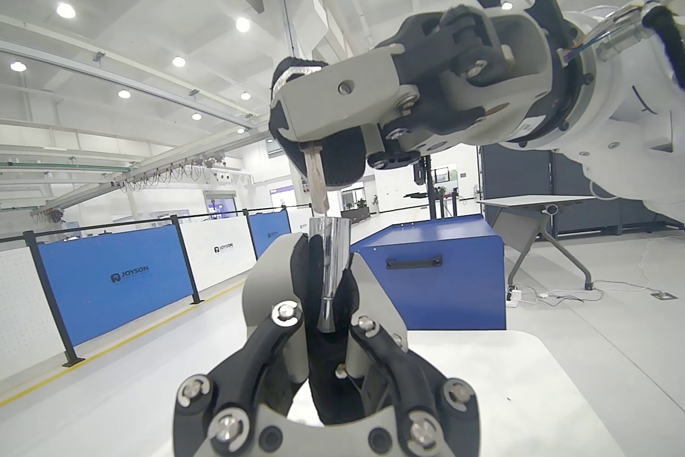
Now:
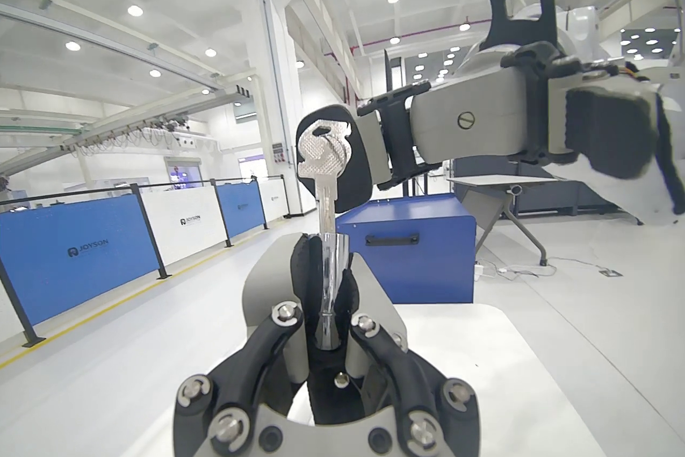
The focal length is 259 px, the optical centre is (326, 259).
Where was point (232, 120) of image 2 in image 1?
[265, 155]
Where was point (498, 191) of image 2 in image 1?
[533, 211]
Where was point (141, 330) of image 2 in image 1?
[173, 353]
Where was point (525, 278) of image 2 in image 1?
[569, 304]
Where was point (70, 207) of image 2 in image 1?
[116, 236]
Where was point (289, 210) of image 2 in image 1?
hidden
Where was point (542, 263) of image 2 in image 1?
[588, 287]
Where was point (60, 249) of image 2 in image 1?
[104, 275]
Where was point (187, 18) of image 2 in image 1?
[224, 66]
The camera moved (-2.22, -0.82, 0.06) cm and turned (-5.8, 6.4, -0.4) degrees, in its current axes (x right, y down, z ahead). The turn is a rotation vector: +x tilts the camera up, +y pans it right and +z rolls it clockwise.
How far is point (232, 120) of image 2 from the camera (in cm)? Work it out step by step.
In image 1: (265, 155)
Lens distortion: small
Corrected for the turn = (265, 155) rotated by (5.8, -6.4, 0.4) degrees = (231, 118)
Parallax in y = 118 - 120 = -2 px, too small to triangulate
Depth by eye ≈ 618.9 cm
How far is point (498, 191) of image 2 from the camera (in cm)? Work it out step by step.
In image 1: (533, 211)
Lens distortion: too large to triangulate
Depth by eye ≈ 224.1 cm
